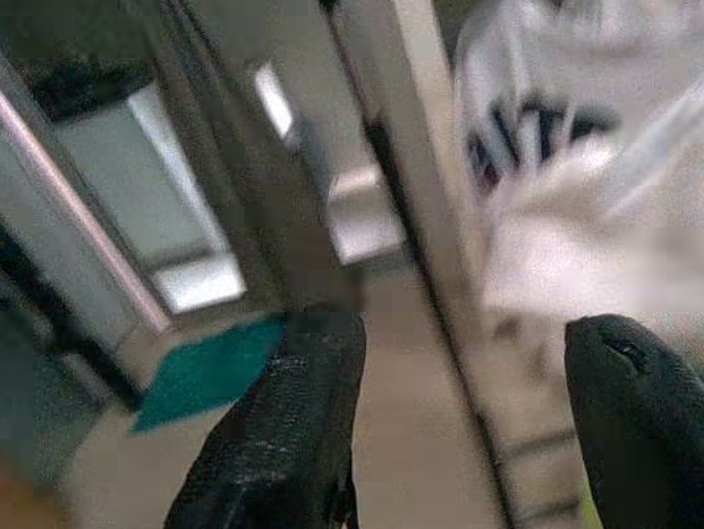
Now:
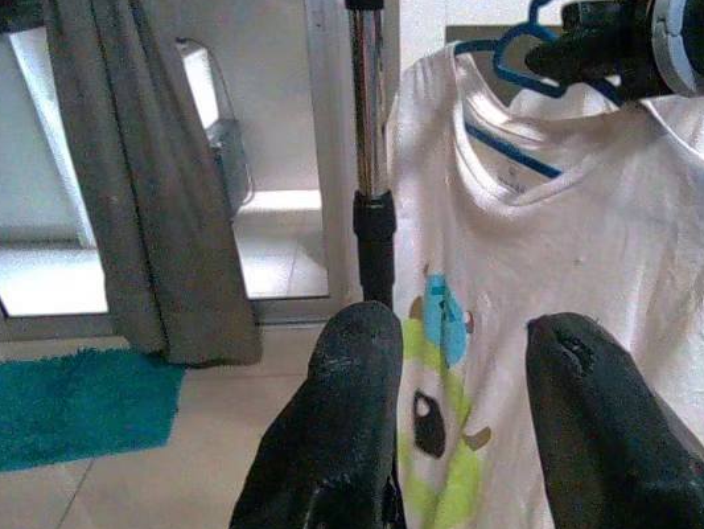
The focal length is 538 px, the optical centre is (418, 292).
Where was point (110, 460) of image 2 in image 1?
hidden
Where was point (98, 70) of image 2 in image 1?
[196, 107]
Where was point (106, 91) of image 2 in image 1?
[204, 121]
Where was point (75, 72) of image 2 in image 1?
[181, 113]
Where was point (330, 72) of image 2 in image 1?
[363, 58]
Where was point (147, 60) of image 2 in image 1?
[226, 89]
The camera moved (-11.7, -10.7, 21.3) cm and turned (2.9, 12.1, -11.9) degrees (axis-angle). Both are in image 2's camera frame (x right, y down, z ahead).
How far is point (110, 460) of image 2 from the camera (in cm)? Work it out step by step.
In image 1: hidden, so can't triangulate
Depth by eye ≈ 108.6 cm
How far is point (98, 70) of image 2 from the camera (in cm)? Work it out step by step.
In image 1: (196, 107)
Lens distortion: small
Without the rotation = (196, 107) rotated by (-2.9, -12.1, 11.9) degrees = (102, 61)
Disparity in y = 61 - 70 = -9 px, too small to triangulate
Depth by eye ≈ 89.4 cm
